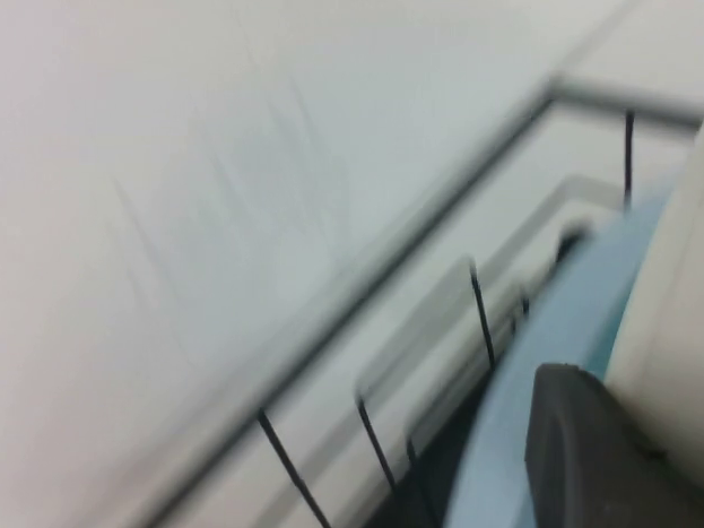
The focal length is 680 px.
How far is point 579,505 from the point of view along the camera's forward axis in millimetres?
73

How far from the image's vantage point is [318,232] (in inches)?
19.00

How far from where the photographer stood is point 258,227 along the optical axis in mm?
445

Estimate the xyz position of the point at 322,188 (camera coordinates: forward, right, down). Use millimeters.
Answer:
(473, -20, -52)

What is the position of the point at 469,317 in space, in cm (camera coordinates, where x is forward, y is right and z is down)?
(45.2, 7.7, 3.5)

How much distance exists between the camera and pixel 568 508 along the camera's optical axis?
0.07 meters

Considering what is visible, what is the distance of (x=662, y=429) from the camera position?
0.312 ft

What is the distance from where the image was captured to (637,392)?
4.05 inches

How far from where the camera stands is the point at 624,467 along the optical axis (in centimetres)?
8.1

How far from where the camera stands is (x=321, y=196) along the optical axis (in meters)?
0.47

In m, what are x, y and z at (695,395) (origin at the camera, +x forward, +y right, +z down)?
(0.093, 0.046, 0.018)

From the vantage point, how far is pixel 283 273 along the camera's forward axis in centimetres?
47.2

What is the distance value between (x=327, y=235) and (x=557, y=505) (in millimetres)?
419
